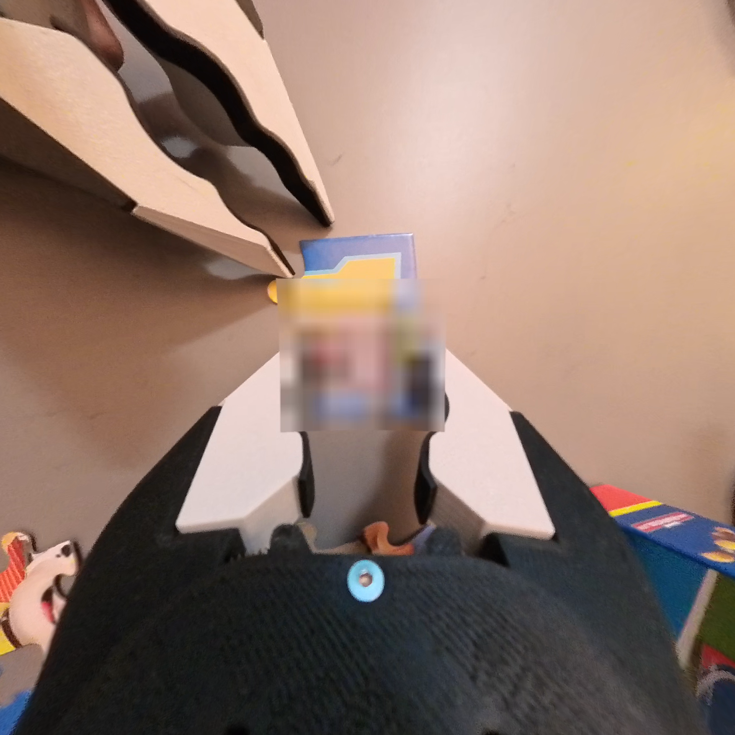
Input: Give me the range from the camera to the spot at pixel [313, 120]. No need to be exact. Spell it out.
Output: Six inches.
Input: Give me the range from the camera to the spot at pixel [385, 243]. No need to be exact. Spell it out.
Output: Six inches.
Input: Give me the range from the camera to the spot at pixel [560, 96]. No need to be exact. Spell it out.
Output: Six inches.
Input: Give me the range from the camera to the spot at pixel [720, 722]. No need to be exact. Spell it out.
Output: Four inches.
